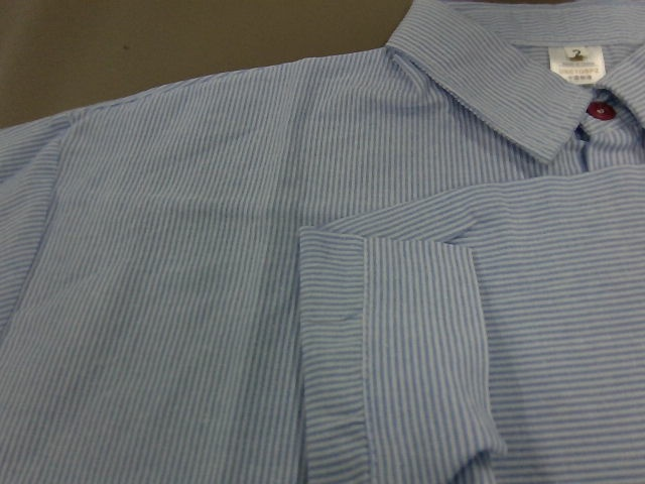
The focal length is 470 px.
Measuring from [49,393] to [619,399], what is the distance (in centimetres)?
20.8

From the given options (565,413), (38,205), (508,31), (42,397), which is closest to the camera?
(565,413)

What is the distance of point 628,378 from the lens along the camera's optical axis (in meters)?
0.160

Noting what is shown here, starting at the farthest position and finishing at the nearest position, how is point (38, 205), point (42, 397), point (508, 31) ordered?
point (508, 31) > point (38, 205) > point (42, 397)

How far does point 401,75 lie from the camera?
241mm

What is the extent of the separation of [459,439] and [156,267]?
0.138 metres

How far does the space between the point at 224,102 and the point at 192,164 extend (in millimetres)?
40

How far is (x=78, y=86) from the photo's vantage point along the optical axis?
26.9 centimetres

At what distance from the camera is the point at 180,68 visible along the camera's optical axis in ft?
0.878

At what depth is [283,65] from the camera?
0.255m

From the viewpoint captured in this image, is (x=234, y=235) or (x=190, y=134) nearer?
(x=234, y=235)

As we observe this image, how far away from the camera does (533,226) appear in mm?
192

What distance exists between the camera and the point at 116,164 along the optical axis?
236 mm

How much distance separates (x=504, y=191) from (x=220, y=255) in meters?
0.126

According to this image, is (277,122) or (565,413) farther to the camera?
(277,122)

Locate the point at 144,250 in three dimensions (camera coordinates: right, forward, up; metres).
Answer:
(-0.080, 0.208, -0.004)

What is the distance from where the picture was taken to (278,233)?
0.669ft

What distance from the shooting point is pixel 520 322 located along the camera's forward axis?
174 millimetres

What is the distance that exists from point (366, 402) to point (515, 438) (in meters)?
0.051

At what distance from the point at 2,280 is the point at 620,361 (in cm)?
25.1

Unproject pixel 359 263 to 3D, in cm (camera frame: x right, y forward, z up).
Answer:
(1.5, 19.2, -1.0)

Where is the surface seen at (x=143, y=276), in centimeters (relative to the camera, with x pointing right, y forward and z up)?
(-7.8, 20.2, -1.6)

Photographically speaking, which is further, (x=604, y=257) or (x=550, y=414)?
(x=604, y=257)
